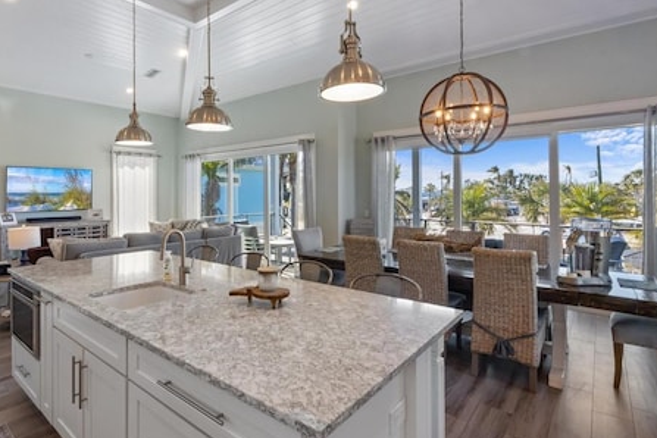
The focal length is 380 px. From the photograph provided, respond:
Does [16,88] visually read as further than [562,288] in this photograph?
Yes

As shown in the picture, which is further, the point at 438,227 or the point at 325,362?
the point at 438,227

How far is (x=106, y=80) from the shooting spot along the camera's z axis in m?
5.64

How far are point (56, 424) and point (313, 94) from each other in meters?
5.04

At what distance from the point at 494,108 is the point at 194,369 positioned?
2.96m

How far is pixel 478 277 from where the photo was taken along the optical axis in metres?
3.00

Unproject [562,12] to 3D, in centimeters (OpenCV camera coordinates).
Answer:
(234, -212, 407)

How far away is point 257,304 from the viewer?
1793mm

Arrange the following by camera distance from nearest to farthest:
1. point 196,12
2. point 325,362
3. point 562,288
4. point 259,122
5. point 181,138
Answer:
point 325,362, point 562,288, point 196,12, point 259,122, point 181,138

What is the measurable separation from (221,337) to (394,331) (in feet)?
2.15

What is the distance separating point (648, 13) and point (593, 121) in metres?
1.08

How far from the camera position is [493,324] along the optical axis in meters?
3.00

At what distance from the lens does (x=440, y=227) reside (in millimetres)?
5524

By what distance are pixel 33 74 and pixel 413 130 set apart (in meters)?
5.67

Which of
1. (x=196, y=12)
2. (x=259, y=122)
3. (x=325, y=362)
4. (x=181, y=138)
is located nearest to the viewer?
(x=325, y=362)

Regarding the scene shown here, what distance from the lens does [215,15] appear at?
3874 millimetres

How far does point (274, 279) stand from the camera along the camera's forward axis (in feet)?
5.96

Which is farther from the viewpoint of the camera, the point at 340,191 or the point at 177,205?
the point at 177,205

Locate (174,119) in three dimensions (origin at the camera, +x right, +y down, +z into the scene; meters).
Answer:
(-3.34, -2.13, 7.61)

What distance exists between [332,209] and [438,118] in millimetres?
2593

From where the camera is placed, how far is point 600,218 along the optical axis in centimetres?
464

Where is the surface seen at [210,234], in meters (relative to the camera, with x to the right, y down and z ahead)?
(-1.68, 0.21, 5.14)

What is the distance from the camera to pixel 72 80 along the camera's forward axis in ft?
17.8
